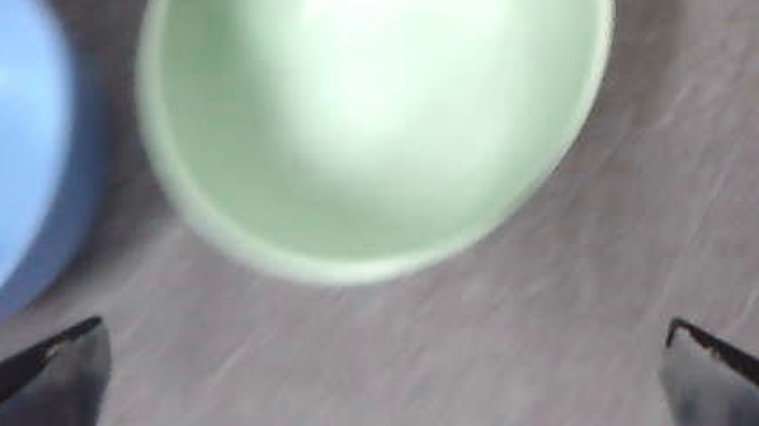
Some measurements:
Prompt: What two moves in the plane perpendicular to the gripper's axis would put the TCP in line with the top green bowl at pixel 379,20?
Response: left 0.1 in / up 1.0 in

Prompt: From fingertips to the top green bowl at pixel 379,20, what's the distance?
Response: 6.7 in

